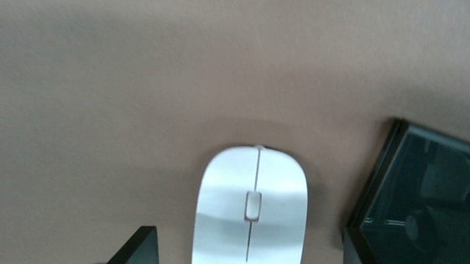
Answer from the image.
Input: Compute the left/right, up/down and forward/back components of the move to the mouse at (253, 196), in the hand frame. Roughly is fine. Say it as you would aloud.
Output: Right zero centimetres, up three centimetres and back zero centimetres
